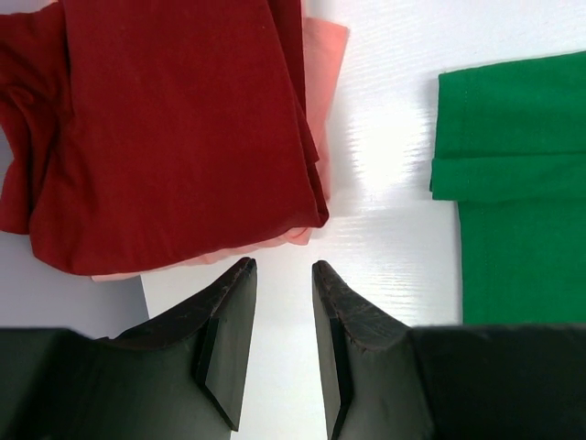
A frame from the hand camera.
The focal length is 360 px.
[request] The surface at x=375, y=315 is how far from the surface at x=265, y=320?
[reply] 8.9 in
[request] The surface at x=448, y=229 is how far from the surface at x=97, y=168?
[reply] 10.4 in
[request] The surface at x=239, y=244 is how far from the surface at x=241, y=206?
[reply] 1.1 in
